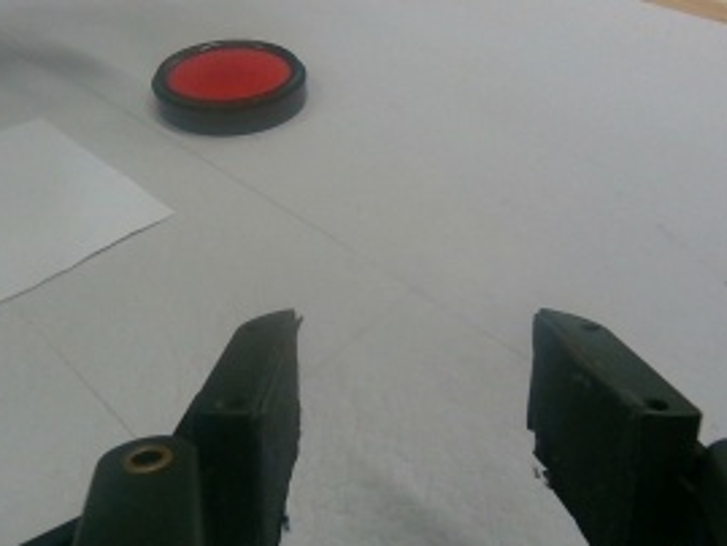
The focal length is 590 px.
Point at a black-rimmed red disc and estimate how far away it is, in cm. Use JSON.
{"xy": [228, 85], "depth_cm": 25.8}
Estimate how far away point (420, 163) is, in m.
0.237
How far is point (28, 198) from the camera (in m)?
0.221
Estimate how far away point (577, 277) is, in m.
0.193
